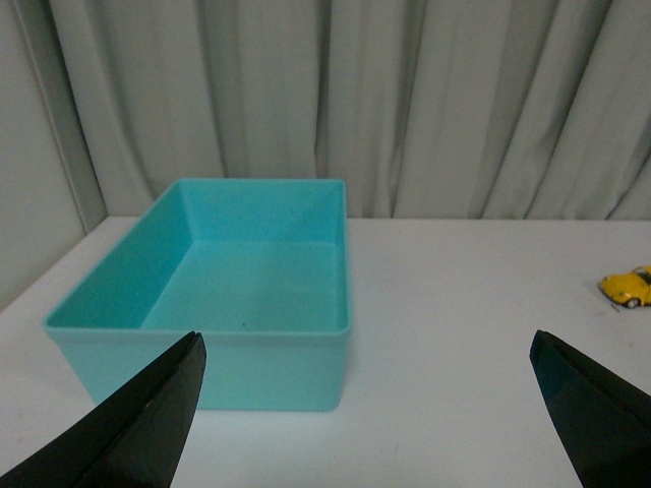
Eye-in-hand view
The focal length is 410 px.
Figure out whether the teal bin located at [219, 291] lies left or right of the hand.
Left.
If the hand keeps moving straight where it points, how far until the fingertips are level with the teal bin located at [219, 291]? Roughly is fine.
Around 35 centimeters.
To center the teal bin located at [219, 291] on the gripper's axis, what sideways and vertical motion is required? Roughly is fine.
Left 14 centimeters, then down 24 centimeters.
